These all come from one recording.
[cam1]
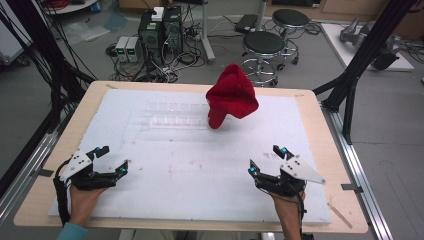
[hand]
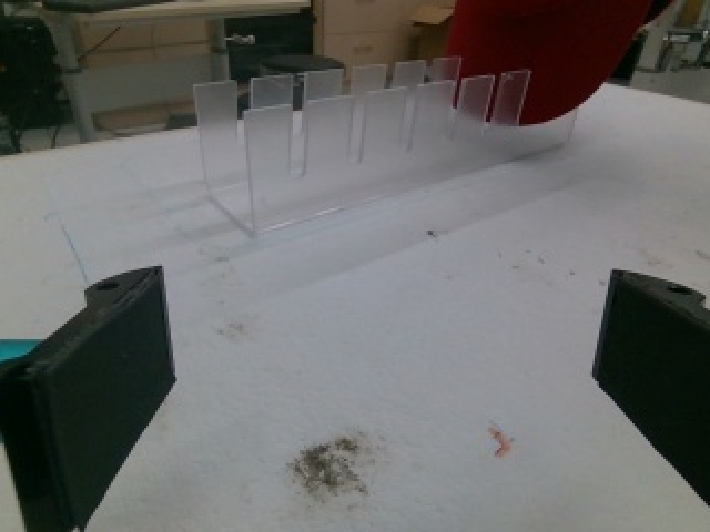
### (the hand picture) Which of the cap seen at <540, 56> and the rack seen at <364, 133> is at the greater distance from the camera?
the cap

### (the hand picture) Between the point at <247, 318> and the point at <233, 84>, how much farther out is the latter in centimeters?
around 7.4 centimetres

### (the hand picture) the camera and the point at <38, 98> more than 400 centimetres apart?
no

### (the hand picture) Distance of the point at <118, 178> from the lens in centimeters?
around 32.5 centimetres

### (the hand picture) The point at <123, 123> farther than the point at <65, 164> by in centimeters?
around 166.6 centimetres

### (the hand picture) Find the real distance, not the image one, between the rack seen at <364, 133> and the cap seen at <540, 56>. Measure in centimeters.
around 16.2 centimetres

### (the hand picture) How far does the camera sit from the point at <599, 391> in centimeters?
around 17.9 centimetres

